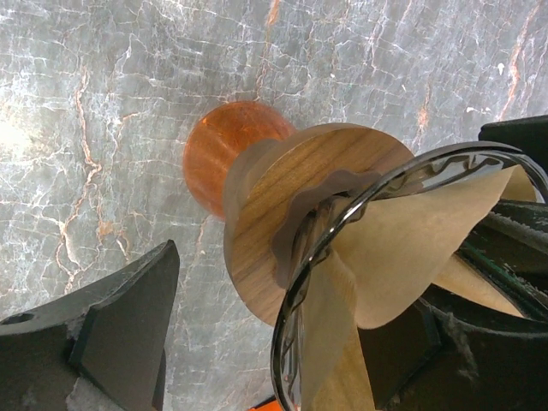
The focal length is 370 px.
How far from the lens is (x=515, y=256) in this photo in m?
0.106

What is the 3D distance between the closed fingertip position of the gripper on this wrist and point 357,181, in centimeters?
4.9

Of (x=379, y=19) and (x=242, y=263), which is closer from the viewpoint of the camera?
(x=242, y=263)

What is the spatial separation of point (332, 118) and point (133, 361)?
0.822ft

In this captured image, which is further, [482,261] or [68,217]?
[68,217]

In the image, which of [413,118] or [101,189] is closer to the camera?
[101,189]

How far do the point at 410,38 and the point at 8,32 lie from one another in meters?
0.284

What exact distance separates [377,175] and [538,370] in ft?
0.380

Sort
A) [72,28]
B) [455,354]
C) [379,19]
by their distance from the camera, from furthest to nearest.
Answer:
[379,19]
[72,28]
[455,354]

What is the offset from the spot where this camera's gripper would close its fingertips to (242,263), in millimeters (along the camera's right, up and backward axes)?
(-8, -6, -1)

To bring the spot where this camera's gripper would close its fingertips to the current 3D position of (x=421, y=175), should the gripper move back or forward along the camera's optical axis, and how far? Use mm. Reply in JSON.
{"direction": "back", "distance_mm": 49}

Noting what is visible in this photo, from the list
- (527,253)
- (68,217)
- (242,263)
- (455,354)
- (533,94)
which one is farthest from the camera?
(533,94)

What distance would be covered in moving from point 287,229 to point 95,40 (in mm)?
173

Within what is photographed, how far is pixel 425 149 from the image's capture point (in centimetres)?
35.6

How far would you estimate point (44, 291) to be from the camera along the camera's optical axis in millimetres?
263

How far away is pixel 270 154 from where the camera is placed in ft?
0.480

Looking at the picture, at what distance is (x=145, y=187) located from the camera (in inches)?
10.44

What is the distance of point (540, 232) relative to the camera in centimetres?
9.1

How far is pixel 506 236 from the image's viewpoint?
0.105 m

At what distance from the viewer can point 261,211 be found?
0.476 ft

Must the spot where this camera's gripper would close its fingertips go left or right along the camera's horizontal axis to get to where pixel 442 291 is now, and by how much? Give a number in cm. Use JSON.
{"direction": "right", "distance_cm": 4.7}

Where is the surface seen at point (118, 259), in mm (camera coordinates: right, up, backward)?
(-118, -41, -276)

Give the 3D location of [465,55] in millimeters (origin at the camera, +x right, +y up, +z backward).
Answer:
(171, 135, -333)

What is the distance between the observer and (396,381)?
0.308ft

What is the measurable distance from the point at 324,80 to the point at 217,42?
88 mm

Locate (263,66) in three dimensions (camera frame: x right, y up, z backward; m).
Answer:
(-0.008, 0.100, -0.267)

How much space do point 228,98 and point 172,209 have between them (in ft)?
0.302
